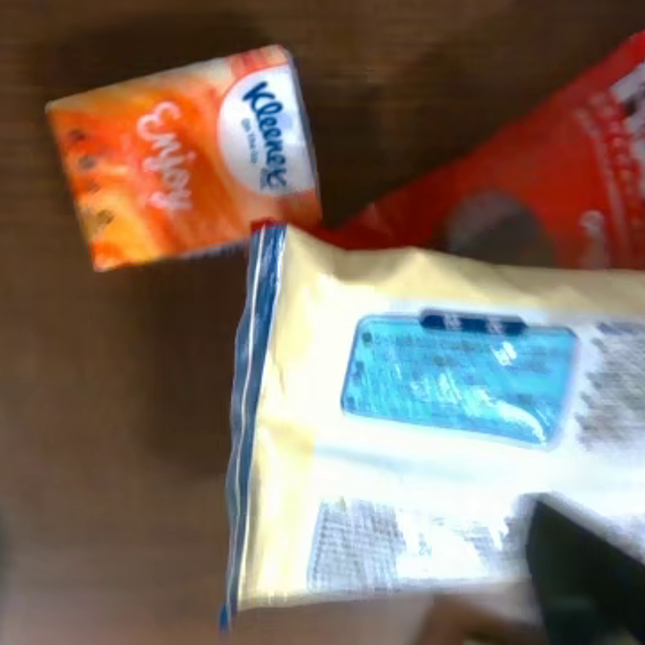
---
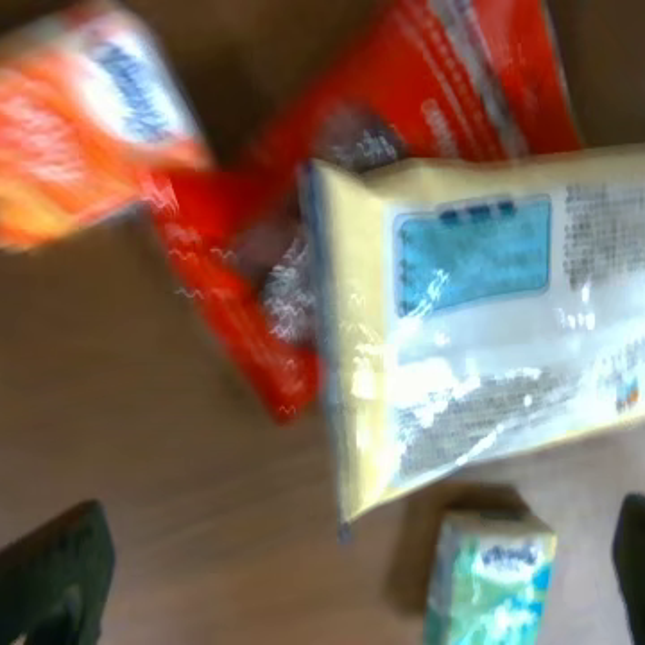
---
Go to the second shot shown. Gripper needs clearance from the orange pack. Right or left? Right.
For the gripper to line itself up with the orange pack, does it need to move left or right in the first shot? Left.
